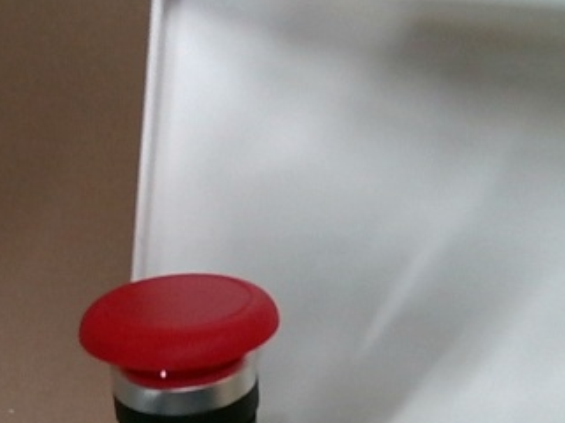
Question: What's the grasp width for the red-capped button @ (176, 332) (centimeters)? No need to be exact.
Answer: roughly 4 centimeters

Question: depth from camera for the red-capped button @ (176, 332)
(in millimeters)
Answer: roughly 126 millimeters

